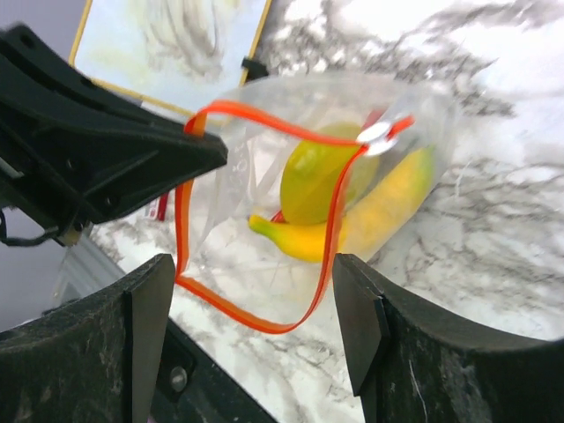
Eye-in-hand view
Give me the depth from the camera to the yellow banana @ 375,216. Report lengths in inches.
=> Somewhere near 10.7 in.
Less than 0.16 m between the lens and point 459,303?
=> No
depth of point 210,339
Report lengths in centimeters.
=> Point 210,339 sits about 48.3 cm away.
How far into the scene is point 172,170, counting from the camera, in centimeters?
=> I'd say 21.0 cm.
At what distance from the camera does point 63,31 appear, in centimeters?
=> Maybe 56.3 cm.
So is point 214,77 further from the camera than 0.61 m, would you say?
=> No
